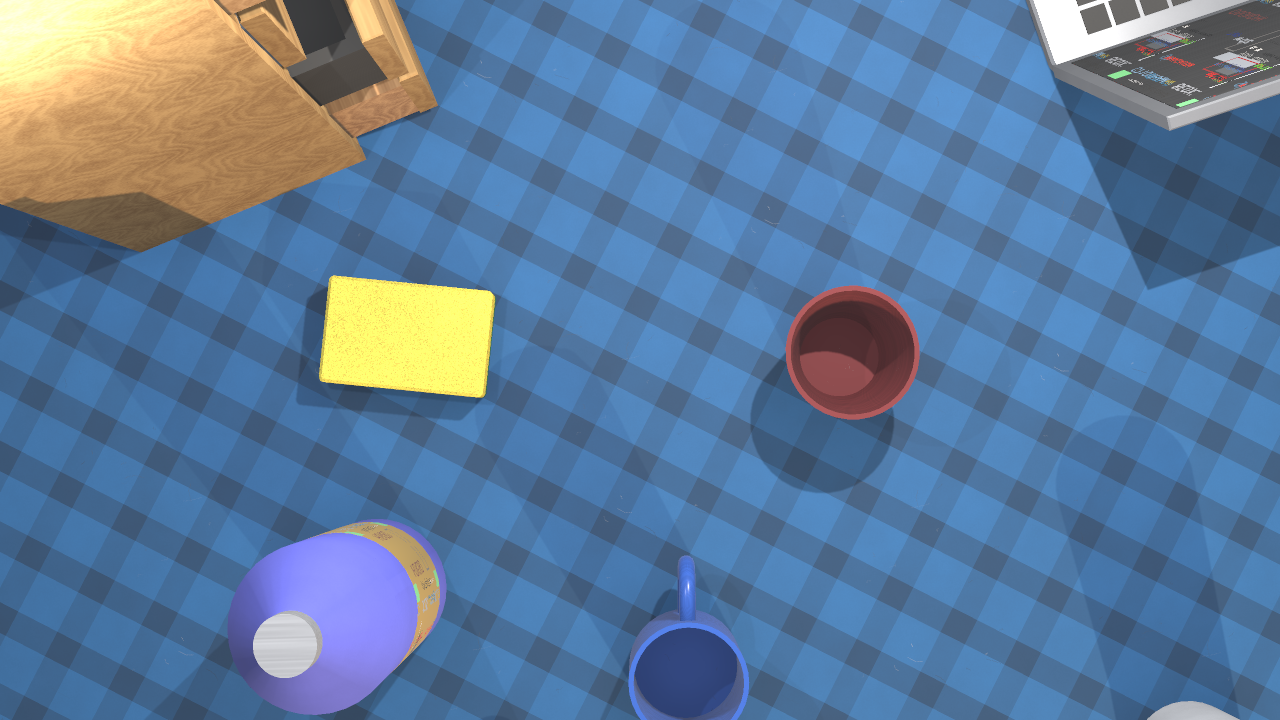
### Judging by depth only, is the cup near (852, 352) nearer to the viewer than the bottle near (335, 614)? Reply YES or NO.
NO

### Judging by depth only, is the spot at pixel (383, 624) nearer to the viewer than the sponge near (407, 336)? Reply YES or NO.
YES

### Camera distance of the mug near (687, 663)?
The depth is 119.4 cm.

